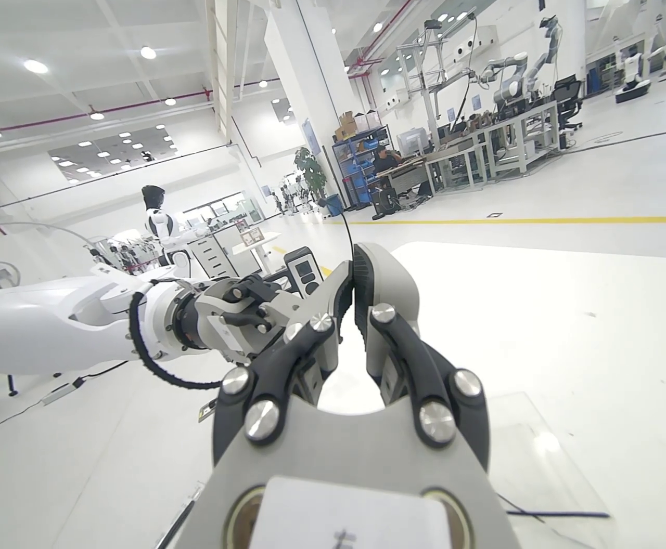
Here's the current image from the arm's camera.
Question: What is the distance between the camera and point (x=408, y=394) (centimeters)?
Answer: 6.7 centimeters

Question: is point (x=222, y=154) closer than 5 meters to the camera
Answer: No

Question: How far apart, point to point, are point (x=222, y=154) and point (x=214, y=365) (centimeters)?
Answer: 630.0 centimeters

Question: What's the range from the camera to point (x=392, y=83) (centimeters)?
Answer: 573.4 centimeters

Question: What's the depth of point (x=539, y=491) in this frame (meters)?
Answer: 0.194 meters

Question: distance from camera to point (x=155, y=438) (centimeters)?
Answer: 134.5 centimeters

